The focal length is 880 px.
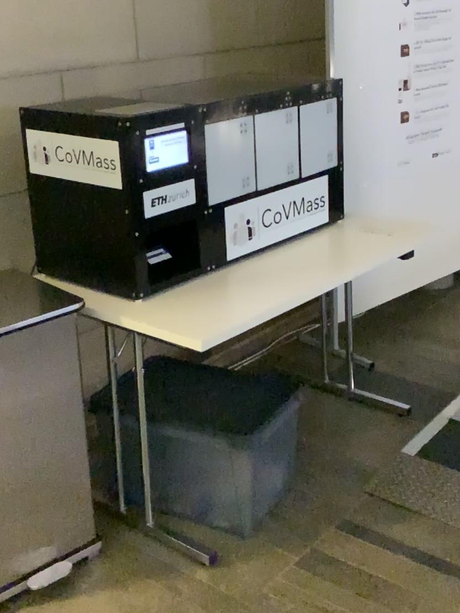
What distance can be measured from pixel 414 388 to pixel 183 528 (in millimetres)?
1169

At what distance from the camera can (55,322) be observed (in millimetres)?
2323

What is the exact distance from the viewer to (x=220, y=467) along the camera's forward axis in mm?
2595

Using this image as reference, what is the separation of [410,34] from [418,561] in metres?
2.20

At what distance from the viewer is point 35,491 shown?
2.45m

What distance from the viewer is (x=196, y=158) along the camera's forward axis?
2.53 meters

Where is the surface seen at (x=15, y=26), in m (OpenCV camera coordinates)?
(-0.73, -0.95, 2.94)

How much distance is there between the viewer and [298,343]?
12.5 feet

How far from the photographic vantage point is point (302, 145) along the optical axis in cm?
291

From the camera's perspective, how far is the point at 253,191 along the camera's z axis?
276cm

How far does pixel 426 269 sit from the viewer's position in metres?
4.23

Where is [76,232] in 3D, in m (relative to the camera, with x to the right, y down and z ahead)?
(-0.44, -0.21, 2.54)

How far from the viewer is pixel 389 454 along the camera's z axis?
117 inches

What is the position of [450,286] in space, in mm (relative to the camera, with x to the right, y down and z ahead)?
(1116, -103, 4388)

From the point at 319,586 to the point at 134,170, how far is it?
1214 mm

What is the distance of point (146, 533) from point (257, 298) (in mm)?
797
